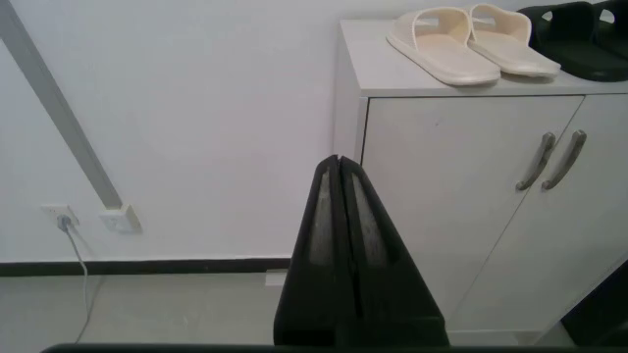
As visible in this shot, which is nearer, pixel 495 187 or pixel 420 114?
pixel 420 114

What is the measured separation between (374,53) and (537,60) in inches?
7.55

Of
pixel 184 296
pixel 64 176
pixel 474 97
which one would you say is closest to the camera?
pixel 474 97

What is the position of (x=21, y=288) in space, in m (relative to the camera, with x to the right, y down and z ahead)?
(-0.924, 0.344, 1.008)

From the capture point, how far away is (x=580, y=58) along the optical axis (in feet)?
1.285

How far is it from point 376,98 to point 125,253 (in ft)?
3.170

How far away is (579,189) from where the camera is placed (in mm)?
476

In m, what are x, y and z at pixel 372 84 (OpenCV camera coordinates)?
(0.068, -0.109, 0.359)

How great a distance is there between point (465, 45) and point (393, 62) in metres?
0.096

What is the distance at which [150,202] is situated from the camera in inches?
33.89

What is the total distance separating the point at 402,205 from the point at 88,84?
664 millimetres

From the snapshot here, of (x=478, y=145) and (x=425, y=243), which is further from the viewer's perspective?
(x=425, y=243)

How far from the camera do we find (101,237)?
0.945 metres

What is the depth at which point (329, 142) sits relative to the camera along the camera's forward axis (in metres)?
0.749

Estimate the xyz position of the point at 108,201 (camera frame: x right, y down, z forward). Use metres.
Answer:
(-0.533, 0.054, 0.833)

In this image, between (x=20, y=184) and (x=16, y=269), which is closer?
(x=20, y=184)

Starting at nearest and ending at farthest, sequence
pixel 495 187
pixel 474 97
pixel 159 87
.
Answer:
pixel 474 97
pixel 495 187
pixel 159 87

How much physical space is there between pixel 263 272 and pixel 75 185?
58.6 centimetres

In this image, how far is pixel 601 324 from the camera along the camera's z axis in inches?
33.12

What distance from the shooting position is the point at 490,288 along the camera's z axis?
65.2cm

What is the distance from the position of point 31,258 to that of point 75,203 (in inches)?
13.25

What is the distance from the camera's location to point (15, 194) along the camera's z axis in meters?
0.832

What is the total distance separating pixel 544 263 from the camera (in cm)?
59.8
